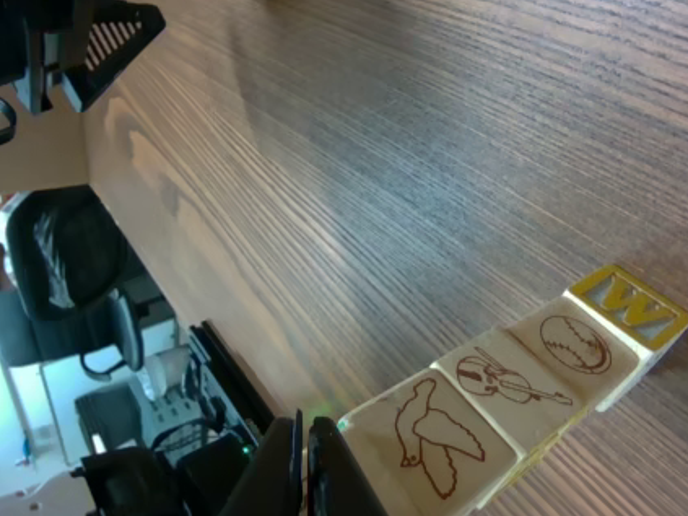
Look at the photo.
Quick one: depth of the tower at 513,394?
13.5 cm.
checking depth order, pixel 57,238 or pixel 280,241 nearer the camera?
Pixel 280,241.
What depth would a depth sensor at the camera report for pixel 352,406?
35.2 cm.
Distance of pixel 256,282 from the lens?
41.3 cm.
Along the viewing direction, how far away is pixel 207,153?
41.8 cm.
